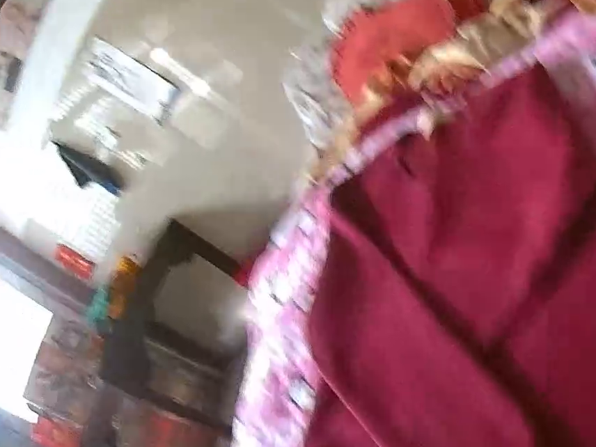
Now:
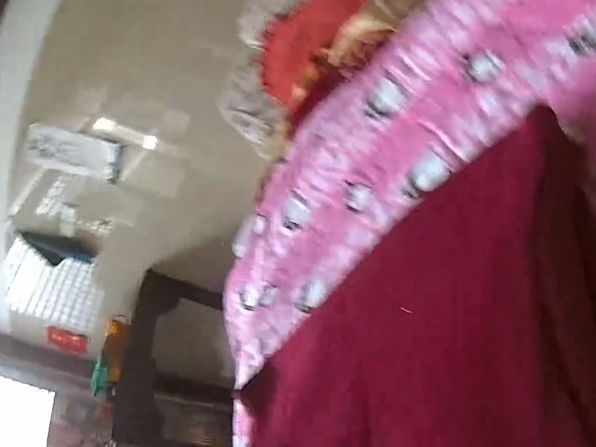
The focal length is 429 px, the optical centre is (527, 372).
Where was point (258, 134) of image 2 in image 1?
[315, 118]
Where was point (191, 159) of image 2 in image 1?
[238, 118]
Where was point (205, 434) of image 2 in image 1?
[186, 393]
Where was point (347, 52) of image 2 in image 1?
[432, 76]
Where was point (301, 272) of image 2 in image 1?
hidden
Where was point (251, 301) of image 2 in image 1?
[280, 294]
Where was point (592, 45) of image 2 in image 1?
out of view
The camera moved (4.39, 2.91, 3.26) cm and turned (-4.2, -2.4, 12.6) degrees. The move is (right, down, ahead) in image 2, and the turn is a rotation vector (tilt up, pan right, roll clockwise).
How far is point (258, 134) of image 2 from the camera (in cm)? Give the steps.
Match in image 1: (315, 118)
Lens distortion: too large to triangulate
Depth ≈ 87.7 cm
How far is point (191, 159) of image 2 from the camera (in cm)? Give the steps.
Match in image 1: (238, 118)
Lens distortion: too large to triangulate
Depth ≈ 106.5 cm
